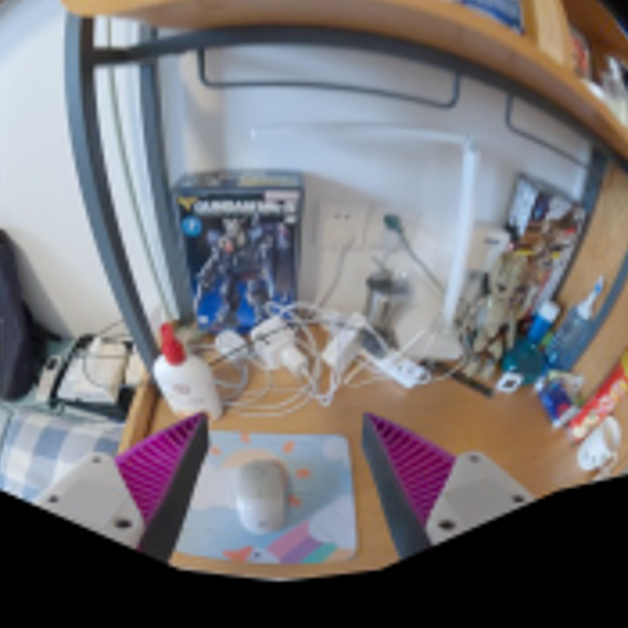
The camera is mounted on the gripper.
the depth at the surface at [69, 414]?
Approx. 52.3 cm
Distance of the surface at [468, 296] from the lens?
Approx. 65.6 cm
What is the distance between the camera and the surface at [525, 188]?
Approx. 44.2 cm
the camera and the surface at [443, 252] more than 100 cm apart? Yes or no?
No
